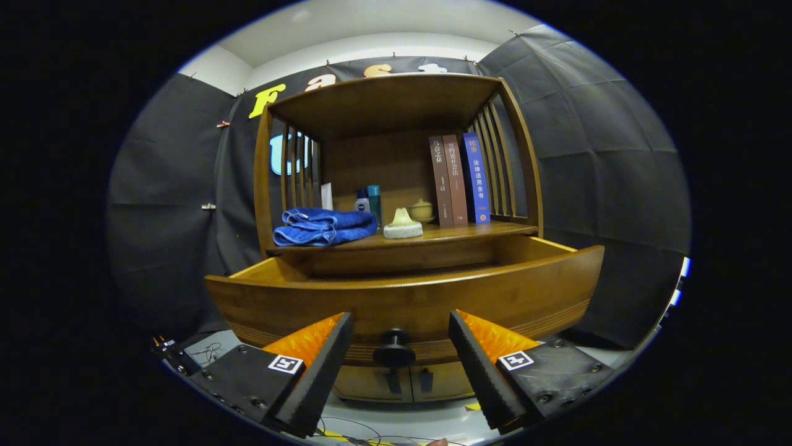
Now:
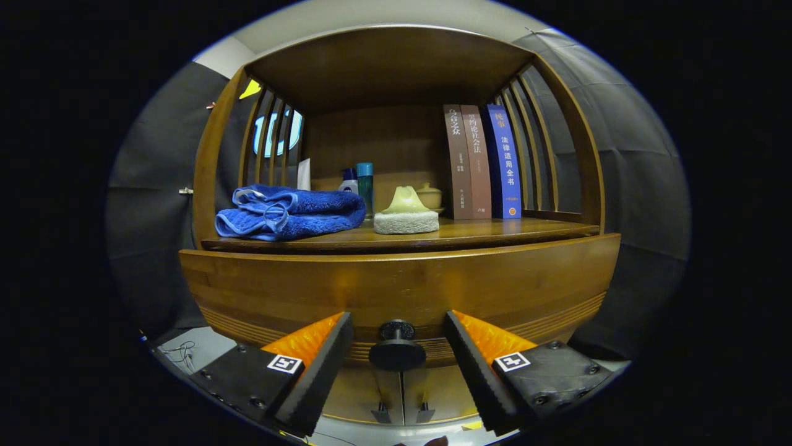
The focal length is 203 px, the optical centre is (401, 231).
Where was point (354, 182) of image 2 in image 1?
[366, 200]
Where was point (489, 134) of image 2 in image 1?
[464, 158]
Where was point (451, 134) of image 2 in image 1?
[435, 161]
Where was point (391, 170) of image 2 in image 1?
[393, 187]
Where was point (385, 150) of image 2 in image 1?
[387, 171]
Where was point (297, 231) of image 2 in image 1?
[340, 240]
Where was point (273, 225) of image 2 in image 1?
[327, 237]
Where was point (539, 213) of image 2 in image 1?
[503, 217]
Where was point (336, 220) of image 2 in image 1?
[360, 231]
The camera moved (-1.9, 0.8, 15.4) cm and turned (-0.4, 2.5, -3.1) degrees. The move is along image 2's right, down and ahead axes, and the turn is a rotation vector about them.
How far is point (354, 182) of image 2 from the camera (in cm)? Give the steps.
Same point in image 1: (366, 200)
Lens distortion: too large to triangulate
Depth by eye ~ 44.5 cm
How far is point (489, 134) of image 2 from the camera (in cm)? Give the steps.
Same point in image 1: (464, 158)
Lens distortion: too large to triangulate
Depth by eye ~ 33.2 cm
